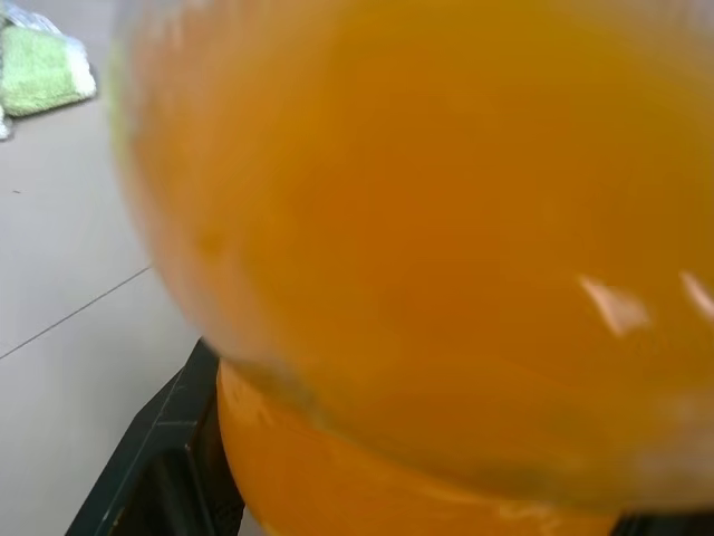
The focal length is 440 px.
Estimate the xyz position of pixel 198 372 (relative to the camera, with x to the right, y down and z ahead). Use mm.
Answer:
(-26, 16, 69)

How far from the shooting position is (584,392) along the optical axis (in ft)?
0.341

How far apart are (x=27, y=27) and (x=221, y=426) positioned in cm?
23.6

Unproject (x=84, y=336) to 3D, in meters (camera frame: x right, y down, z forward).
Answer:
(-0.082, 0.020, 0.129)

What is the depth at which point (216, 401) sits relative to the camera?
2.61 inches

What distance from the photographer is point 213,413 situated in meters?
0.064

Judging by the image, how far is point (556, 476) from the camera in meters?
0.087

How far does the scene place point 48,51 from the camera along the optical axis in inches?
7.70

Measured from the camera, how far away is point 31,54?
19.3cm

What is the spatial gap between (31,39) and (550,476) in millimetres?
262

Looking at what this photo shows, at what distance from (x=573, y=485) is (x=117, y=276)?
14.0 centimetres

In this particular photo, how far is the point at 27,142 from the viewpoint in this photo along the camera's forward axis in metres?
0.185

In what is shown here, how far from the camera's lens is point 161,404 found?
0.214ft

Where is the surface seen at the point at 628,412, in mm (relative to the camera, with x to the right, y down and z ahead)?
(62, 33, 100)

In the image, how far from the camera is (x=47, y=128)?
0.624 feet
